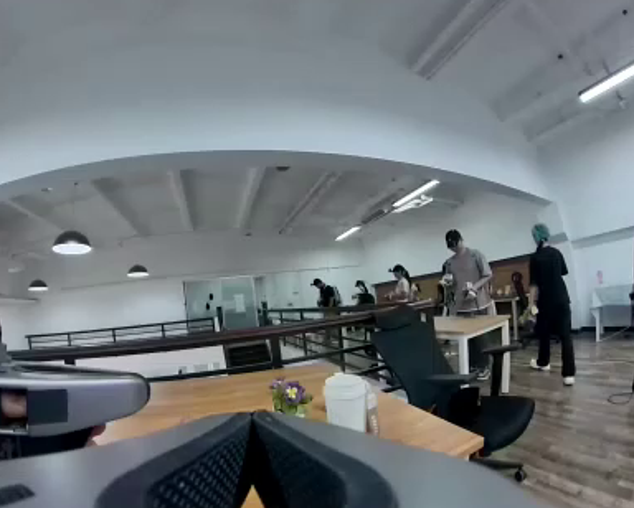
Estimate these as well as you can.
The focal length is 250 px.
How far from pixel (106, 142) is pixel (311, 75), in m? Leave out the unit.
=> 1.613
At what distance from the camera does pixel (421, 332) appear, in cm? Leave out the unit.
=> 161.4
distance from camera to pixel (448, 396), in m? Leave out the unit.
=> 0.942
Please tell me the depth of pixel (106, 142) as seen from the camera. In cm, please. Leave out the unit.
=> 116.2
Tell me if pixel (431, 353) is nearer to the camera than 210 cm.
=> yes
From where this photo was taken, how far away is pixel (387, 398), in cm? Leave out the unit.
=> 78.9
